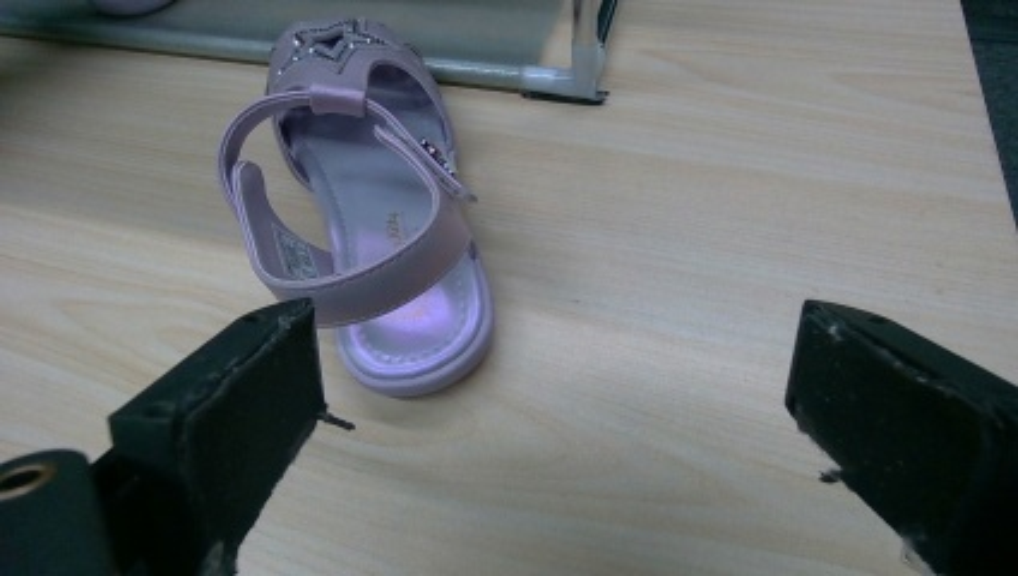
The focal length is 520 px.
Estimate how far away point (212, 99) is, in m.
0.266
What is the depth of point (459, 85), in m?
0.255
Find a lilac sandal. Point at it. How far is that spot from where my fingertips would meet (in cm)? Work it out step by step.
Where the fingertips would meet: at (549, 318), depth ≈ 11.2 cm
Lilac sandal: at (351, 104), depth ≈ 15.5 cm
Ahead = object depth - fingertip depth = 15.5 - 11.2 = 4.3 cm
Right of the fingertips ≈ -5.5 cm
Down from the fingertips ≈ -6.1 cm
Distance = √(ahead² + right² + down²) = √(4.3² + (-5.5)² + (-6.1)²) = 9.3 cm
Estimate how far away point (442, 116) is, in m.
0.209
